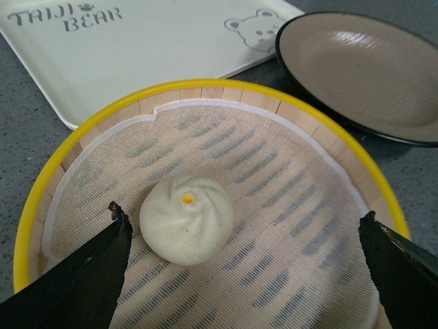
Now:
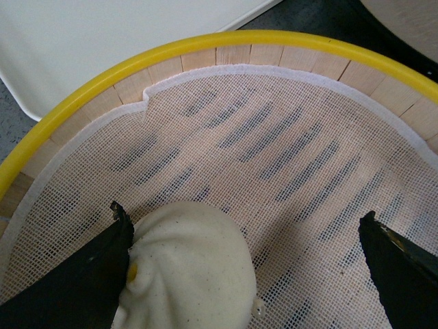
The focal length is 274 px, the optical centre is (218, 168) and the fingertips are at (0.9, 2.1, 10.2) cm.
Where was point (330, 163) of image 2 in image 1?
[271, 163]
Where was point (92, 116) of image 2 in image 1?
[122, 118]
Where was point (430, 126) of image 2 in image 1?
[327, 141]
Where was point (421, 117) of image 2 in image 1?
[322, 136]
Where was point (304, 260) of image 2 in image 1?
[252, 217]
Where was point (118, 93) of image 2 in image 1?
[139, 107]
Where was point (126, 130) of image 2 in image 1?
[139, 133]
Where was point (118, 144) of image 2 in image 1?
[133, 141]
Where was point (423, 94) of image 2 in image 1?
[320, 121]
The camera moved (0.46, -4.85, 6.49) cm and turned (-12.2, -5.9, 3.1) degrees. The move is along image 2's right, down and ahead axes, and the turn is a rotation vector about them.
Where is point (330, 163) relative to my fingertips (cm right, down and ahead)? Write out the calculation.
In image 1: (271, 163)
Lens distortion: small
With the camera's turn undone = (271, 163) rotated by (12.2, 5.9, -3.1) degrees = (301, 99)
Shift in y = 99 - 163 = -64 px
Pixels from centre = 99 - 168 = -69 px
Depth = (focal length * move down - pixels from centre * move ahead) / shift = (274 * (-4.85) - (-69) * 6.49) / (-64) = (-1328.9 - (-447.81)) / (-64) = -881.09 / (-64) = 13.8 cm
Right of the camera = (x - centre x) * depth / focal length = (330 - 218) * 13.8 / 274 = 5.6 cm
Down from the camera = (y - centre y) * depth / focal length = (163 - 168) * 13.8 / 274 = -0.3 cm
Offset = (right, down, depth) - fingertips = (5.6, -0.3, 13.8) - (0.9, 2.1, 10.2) = (4.7, -2.4, 3.6) cm
Between the fingers? no
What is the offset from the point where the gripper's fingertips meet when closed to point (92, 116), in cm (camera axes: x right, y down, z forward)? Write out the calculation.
In image 1: (122, 118)
Lens distortion: small
With the camera's turn undone = (122, 118) rotated by (12.2, 5.9, -3.1) degrees = (144, 62)
Shift in y = 62 - 116 = -54 px
Pixels from centre = 62 - 168 = -106 px
Depth = (focal length * move down - pixels from centre * move ahead) / shift = (274 * (-4.85) - (-106) * 6.49) / (-54) = (-1328.9 - (-687.94)) / (-54) = -640.96 / (-54) = 11.9 cm
Right of the camera = (x - centre x) * depth / focal length = (92 - 218) * 11.9 / 274 = -5.5 cm
Down from the camera = (y - centre y) * depth / focal length = (116 - 168) * 11.9 / 274 = -2.3 cm
Offset = (right, down, depth) - fingertips = (-5.5, -2.3, 11.9) - (0.9, 2.1, 10.2) = (-6.4, -4.4, 1.7) cm
Between the fingers? no
